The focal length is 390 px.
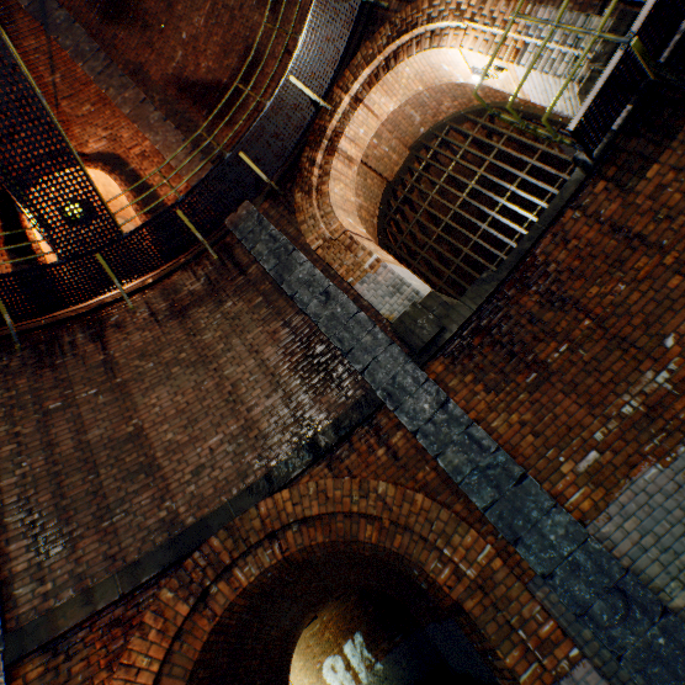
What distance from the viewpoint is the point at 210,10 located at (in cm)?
871

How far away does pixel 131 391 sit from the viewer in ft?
21.0

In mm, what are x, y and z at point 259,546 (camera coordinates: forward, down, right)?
(4991, 2505, -1024)

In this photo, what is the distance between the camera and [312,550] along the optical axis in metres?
5.25

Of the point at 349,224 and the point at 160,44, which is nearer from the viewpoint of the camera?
the point at 349,224

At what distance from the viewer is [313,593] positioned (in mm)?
11230

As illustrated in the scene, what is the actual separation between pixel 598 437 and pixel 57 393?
7598 mm

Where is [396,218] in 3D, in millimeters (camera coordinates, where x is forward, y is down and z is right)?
(9620, -3076, 1330)

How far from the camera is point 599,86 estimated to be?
3.69 metres

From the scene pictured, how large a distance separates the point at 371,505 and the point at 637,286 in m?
4.01

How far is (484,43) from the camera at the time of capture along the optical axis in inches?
218

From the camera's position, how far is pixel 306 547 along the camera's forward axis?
5055mm

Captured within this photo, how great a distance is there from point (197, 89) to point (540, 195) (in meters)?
11.6

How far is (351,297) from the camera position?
6432 millimetres

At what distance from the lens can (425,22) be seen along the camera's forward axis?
599 cm

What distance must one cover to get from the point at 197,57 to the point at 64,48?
3073 millimetres

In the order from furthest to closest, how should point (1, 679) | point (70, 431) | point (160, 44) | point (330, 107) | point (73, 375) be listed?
point (160, 44) → point (330, 107) → point (73, 375) → point (70, 431) → point (1, 679)

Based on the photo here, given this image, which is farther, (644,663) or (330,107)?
(330,107)

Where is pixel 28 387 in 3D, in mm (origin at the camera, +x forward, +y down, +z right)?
(6301, 703, -4975)

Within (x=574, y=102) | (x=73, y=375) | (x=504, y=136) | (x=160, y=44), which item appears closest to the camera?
(x=574, y=102)

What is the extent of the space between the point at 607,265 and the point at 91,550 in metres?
7.07

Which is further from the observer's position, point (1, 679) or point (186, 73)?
point (186, 73)

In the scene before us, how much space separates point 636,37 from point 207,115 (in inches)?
336
